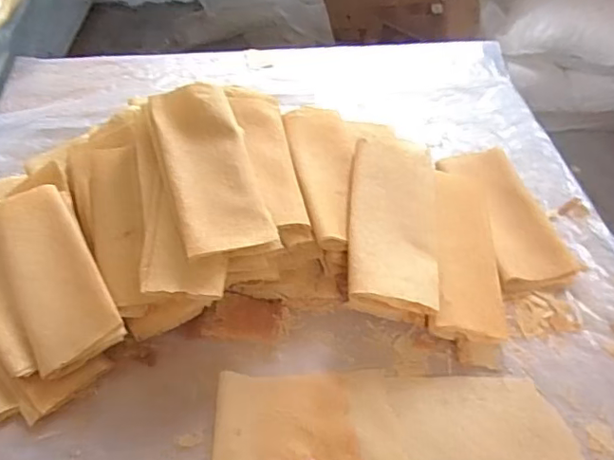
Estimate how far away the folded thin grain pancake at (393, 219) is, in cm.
72.6
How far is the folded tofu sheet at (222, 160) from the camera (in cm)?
69.9
